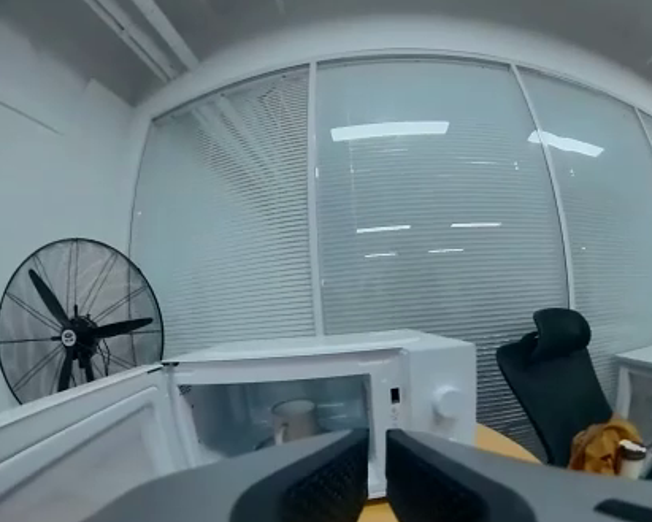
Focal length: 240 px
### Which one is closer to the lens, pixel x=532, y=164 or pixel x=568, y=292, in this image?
pixel x=568, y=292

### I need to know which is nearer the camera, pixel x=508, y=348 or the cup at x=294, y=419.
the cup at x=294, y=419

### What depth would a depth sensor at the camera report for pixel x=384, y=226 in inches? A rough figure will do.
37 in

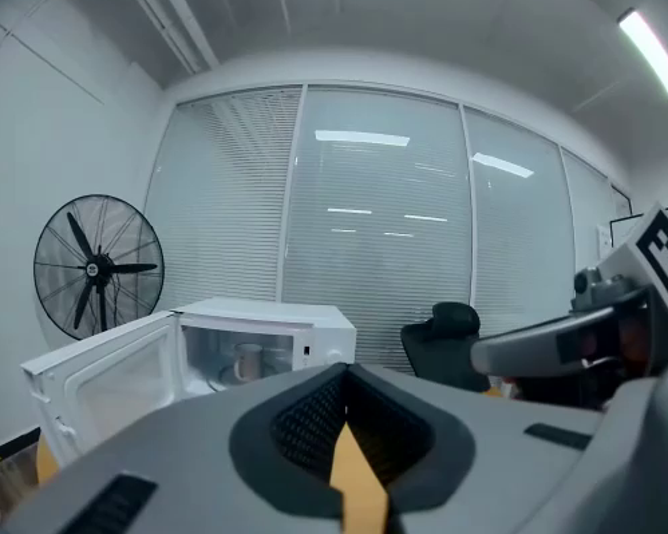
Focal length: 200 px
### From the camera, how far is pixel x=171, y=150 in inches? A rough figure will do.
44 in

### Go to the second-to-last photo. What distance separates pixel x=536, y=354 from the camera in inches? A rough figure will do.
21 in

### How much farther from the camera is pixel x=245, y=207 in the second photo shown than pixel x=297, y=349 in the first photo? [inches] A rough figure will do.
30 in

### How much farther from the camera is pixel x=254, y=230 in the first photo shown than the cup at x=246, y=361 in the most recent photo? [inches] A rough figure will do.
22 in

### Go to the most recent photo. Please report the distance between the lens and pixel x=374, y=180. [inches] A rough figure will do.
42 in

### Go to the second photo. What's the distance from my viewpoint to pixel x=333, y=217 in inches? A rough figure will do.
42 in

